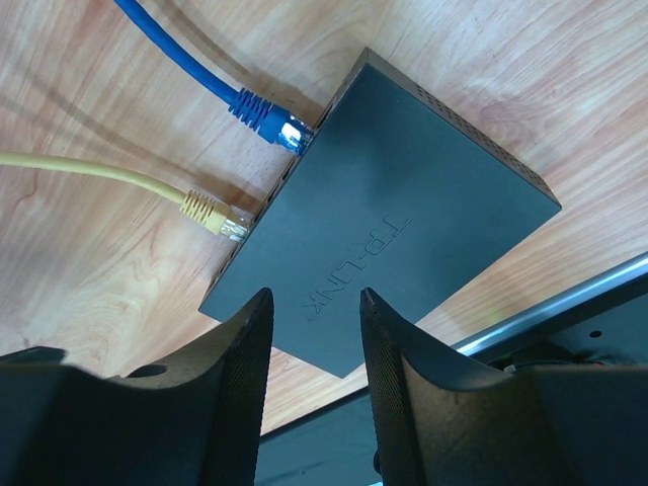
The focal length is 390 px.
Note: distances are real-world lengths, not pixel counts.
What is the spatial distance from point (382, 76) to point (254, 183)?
86 millimetres

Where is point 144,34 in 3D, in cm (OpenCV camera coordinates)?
(-7.0, -8.3, 15.5)

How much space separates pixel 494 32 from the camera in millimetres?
143

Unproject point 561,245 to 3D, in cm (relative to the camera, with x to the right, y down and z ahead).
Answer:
(12.3, 0.2, 19.8)

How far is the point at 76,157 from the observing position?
194 millimetres

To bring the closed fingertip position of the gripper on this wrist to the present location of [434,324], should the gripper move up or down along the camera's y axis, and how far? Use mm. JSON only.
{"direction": "down", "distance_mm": 32}

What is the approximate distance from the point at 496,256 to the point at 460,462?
139 mm

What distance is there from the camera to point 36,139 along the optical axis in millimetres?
189

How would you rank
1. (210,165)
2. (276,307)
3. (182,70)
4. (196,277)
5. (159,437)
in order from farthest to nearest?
1. (196,277)
2. (276,307)
3. (210,165)
4. (182,70)
5. (159,437)

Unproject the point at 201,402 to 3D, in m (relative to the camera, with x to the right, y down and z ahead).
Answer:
(-0.017, 0.023, 0.056)

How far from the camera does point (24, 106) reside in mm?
179

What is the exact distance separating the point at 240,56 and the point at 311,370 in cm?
21.5

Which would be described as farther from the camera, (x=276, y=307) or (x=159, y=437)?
(x=276, y=307)

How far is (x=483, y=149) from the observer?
14.5 centimetres

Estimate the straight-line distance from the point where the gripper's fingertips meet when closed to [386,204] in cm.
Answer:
4.8

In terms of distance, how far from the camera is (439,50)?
0.487 feet

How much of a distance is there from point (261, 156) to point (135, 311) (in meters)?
0.155

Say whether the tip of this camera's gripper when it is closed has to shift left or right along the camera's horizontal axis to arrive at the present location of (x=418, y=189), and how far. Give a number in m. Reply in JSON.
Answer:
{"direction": "right", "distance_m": 0.041}

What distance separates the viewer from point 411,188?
0.518 ft

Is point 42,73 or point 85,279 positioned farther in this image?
point 85,279

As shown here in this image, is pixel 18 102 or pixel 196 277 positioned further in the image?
pixel 196 277

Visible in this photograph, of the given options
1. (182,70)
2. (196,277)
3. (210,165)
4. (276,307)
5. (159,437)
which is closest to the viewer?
(159,437)

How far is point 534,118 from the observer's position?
16.1 cm

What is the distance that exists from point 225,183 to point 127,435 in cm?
16.3

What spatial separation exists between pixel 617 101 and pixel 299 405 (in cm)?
28.7

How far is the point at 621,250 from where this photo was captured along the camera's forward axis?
19.6 cm

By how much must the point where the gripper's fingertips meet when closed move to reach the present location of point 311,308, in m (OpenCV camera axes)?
(-0.003, 0.015, 0.060)
